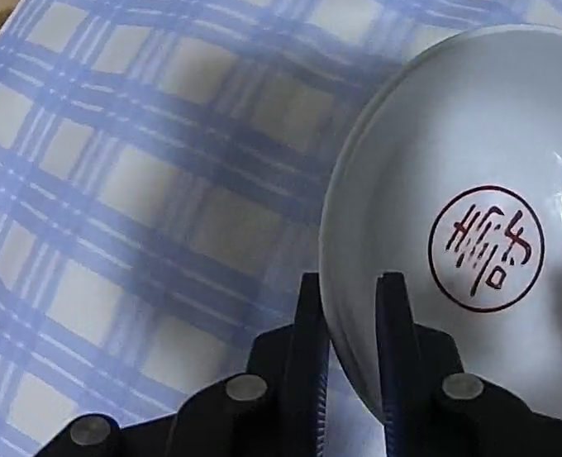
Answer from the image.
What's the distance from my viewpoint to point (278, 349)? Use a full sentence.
Along the camera's viewing axis, point (278, 349) is 9.7 cm out.
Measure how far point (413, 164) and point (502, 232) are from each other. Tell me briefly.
Straight-line distance, point (413, 164) to point (502, 232): 3.7 cm.
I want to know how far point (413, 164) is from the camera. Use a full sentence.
The z-distance from the camera to point (413, 164) is 13.8 cm.
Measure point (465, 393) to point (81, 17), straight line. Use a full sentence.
The direct distance between point (465, 393) and point (81, 17) works out to 26.0 cm.
